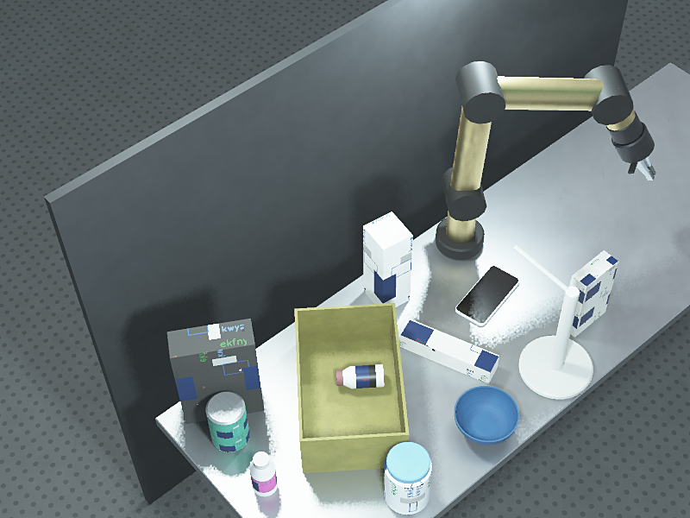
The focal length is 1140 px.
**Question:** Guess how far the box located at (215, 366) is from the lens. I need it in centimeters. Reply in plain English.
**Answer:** The box located at (215, 366) sits about 210 cm away.

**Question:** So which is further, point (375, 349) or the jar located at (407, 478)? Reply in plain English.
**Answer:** Point (375, 349) is more distant.

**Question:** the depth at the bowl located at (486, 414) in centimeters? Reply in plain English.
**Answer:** Its depth is about 223 cm.

